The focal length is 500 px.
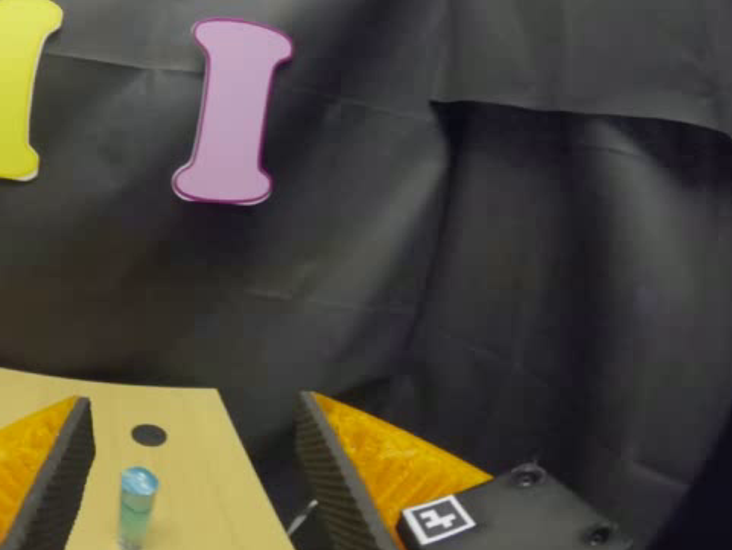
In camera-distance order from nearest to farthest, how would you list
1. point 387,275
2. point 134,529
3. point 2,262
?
point 134,529 < point 2,262 < point 387,275

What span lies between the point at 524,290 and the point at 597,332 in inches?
6.83

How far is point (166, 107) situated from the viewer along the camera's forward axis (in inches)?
23.19

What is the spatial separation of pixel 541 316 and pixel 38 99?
2.952 ft

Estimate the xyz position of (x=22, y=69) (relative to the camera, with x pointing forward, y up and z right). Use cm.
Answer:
(48.2, 32.1, -47.0)

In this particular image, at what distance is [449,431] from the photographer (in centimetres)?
92.7

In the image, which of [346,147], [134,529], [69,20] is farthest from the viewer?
[346,147]

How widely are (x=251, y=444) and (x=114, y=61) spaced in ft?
2.741

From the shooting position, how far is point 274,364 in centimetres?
86.3

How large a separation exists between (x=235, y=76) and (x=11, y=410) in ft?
2.228

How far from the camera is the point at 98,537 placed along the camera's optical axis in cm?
42.4

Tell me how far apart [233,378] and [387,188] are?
48.1 centimetres

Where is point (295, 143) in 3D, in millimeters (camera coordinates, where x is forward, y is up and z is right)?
(737, 237, -108)

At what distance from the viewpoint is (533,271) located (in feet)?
2.721

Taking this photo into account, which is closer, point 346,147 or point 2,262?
point 2,262

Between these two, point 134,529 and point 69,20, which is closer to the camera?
point 134,529

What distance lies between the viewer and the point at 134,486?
361 mm

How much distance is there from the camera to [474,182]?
91.8 centimetres

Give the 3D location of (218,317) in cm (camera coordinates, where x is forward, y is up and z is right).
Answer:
(77.7, -8.5, -24.2)

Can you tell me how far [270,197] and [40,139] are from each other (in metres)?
0.370

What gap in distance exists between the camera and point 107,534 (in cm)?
43.6

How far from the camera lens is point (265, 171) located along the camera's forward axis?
0.708 meters

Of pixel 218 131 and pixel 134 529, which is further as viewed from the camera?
pixel 218 131
